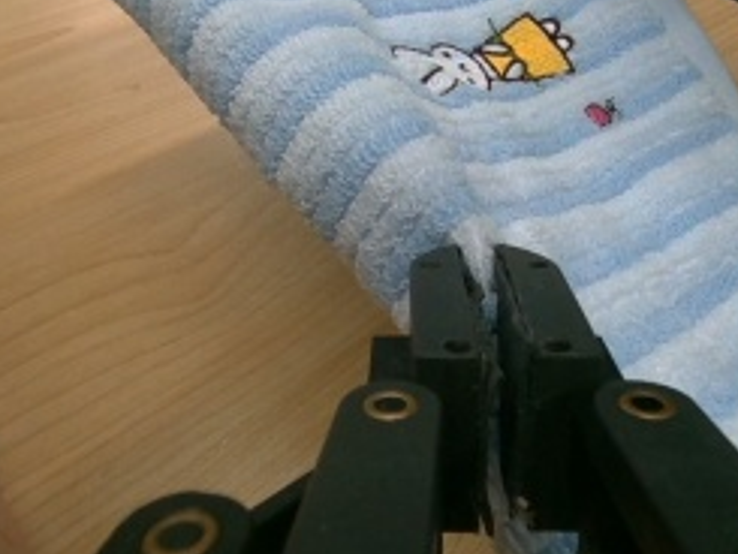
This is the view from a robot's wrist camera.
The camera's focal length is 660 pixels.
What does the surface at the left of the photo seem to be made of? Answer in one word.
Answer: Wood
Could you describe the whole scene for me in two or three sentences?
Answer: A black gripper is pinching the edge of a fluffy blue and pale striped cloth. The cloth lies on a light brown surface with a wood grain, and it is decorated with an embroidered white character beside a yellow shape and a small pink motif.
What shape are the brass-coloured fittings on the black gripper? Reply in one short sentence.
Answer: They are round rings with a hole in the middle.
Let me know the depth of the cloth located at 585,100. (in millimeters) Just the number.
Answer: 181
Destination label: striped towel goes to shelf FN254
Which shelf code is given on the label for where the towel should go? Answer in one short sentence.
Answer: The towel should go to shelf FN254.
